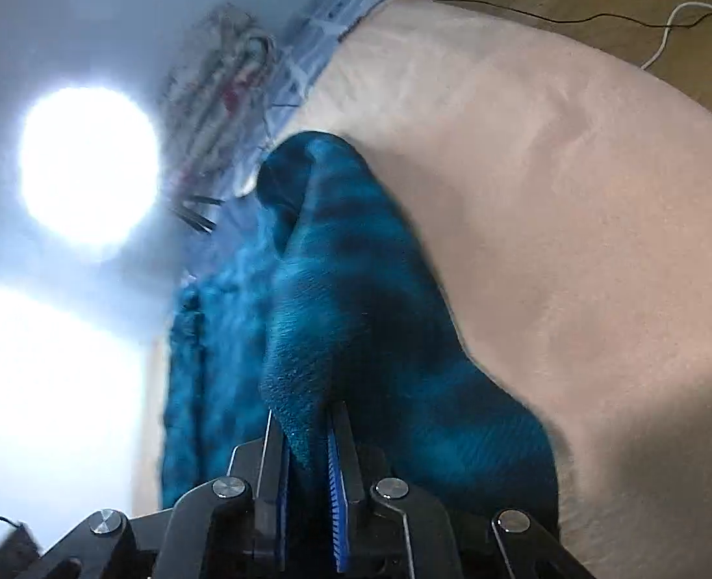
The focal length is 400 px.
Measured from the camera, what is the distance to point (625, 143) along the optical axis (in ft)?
0.590

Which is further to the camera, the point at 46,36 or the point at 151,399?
the point at 46,36

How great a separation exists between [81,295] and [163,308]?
252 mm

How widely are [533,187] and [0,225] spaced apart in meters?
1.284

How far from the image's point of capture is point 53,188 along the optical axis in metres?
0.708

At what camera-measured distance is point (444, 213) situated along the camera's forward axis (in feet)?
0.940

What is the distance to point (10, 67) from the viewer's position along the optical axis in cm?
102.1

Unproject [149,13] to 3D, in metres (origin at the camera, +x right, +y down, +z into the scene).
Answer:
(-0.814, -1.176, 1.200)

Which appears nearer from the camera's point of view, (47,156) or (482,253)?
(482,253)

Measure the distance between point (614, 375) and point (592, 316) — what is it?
33 millimetres

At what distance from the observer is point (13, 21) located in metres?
0.918

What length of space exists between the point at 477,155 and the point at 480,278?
0.320 ft

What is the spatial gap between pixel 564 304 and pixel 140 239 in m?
1.281

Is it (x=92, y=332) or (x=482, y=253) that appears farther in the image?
(x=92, y=332)

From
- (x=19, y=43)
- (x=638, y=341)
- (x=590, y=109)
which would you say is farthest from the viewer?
(x=19, y=43)

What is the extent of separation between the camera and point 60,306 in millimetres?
829

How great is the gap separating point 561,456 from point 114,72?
1807 millimetres

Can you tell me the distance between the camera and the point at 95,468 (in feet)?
2.173

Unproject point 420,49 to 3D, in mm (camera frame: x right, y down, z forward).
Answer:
(79, -259, 373)

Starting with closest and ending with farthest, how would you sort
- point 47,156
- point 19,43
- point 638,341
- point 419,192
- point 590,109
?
1. point 638,341
2. point 590,109
3. point 419,192
4. point 47,156
5. point 19,43

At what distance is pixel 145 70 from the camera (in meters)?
1.290

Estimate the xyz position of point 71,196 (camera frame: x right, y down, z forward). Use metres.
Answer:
(-0.653, -0.225, 0.735)

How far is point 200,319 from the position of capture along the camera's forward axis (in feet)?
2.027
